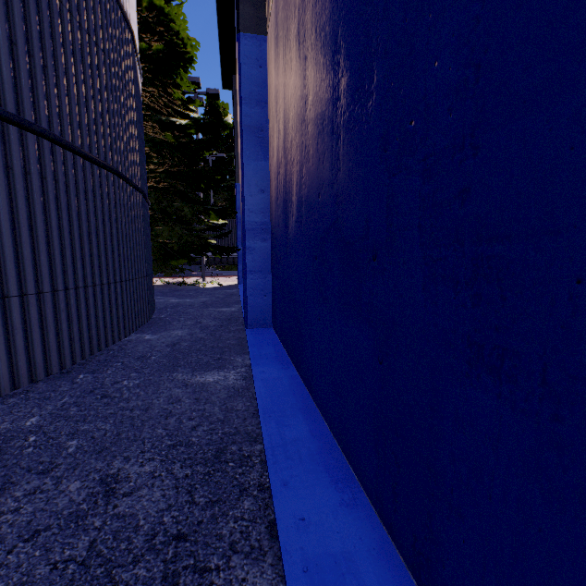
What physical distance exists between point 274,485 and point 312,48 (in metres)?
3.12

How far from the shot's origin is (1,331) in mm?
2946

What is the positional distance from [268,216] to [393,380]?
14.8 feet

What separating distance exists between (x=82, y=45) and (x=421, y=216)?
5507mm

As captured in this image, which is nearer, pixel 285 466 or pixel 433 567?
pixel 433 567

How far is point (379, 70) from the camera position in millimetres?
1324

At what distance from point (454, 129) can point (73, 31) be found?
541 centimetres

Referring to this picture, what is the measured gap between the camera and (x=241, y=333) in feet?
17.6

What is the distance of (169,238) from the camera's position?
1148 centimetres

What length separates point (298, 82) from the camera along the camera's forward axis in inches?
113

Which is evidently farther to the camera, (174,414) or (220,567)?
(174,414)

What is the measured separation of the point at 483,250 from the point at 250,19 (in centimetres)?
618

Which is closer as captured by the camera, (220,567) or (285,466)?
(220,567)

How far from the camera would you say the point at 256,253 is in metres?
5.37

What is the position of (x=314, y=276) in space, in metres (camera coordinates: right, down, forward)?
(0.18, -0.14, 2.51)

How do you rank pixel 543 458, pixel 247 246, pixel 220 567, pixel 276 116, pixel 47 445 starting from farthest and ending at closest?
1. pixel 247 246
2. pixel 276 116
3. pixel 47 445
4. pixel 220 567
5. pixel 543 458

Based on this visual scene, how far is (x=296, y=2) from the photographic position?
284 centimetres

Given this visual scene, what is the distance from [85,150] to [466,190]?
16.4 feet

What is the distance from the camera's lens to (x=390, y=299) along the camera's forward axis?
1293mm

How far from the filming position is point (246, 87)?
5025 millimetres

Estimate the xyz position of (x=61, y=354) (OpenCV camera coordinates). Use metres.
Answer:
(-2.83, 0.75, 3.62)

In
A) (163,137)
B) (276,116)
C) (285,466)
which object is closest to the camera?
(285,466)

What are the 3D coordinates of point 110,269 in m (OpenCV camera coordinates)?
(-2.89, -0.38, 4.67)
